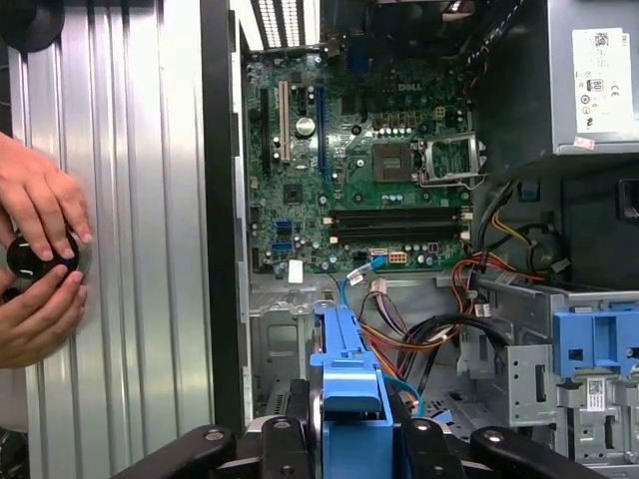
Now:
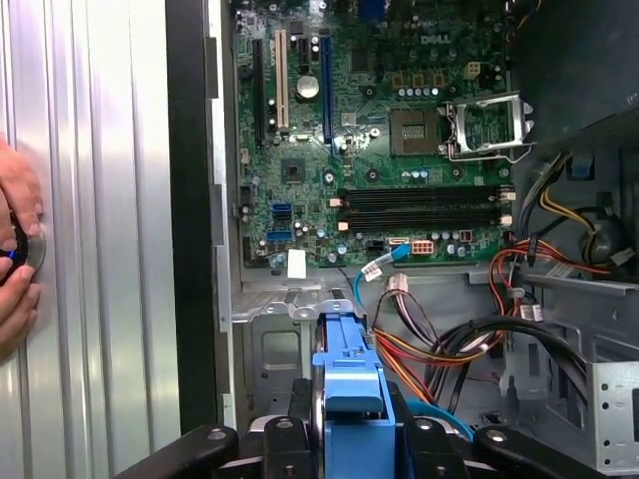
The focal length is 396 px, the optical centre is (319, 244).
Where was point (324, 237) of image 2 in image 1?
[319, 248]
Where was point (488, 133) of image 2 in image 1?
[452, 164]
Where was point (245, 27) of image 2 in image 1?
[254, 77]
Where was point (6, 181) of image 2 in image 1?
[64, 201]
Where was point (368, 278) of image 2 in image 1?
[352, 282]
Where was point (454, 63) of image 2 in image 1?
[425, 107]
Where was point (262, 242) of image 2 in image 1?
[268, 253]
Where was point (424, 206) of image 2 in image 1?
[399, 223]
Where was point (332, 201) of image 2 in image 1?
[325, 219]
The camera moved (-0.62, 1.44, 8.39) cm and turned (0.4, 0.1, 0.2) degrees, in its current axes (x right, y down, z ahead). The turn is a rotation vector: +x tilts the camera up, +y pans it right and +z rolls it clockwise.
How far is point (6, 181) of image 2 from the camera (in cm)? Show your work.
Match in image 1: (64, 201)
Lens distortion: small
Without the rotation = (64, 201) rotated by (-0.4, -0.1, -0.2) degrees = (63, 205)
Shift in x = 63 − 6 = 57 px
Pixels from centre = 63 − 319 = -256 px
Depth = (focal length × move right − pixels from centre × move ahead) ÷ shift = (396 × (-0.62) − (-256) × 8.39) ÷ 57 = (-245.52 − (-2147.84)) ÷ 57 = 1902.32 ÷ 57 = 33.4 cm
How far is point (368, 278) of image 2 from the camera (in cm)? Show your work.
Match in image 1: (352, 282)
Lens distortion: small
Without the rotation = (352, 282) rotated by (-0.4, -0.1, -0.2) degrees = (351, 285)
Shift in x = 351 − 368 = -17 px
Pixels from centre = 351 − 319 = 32 px
Depth = (focal length × move right − pixels from centre × move ahead) ÷ shift = (396 × (-0.62) − 32 × 8.39) ÷ (-17) = (-245.52 − 268.48) ÷ (-17) = -514 ÷ (-17) = 30.2 cm
